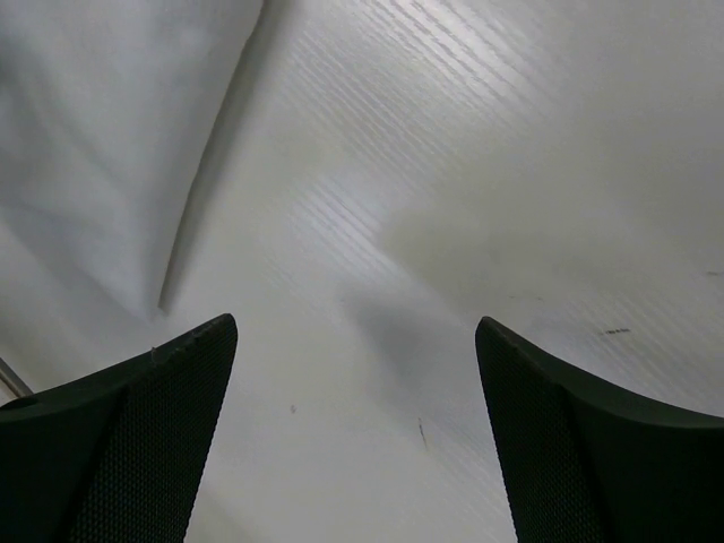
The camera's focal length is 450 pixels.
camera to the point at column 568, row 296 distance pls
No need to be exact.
16 centimetres
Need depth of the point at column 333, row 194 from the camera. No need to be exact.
19 centimetres
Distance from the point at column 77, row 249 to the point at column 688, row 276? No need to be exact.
29 centimetres
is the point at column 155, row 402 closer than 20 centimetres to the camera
Yes
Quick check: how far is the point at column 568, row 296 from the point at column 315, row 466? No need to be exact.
17 centimetres
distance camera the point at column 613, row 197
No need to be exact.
15 centimetres
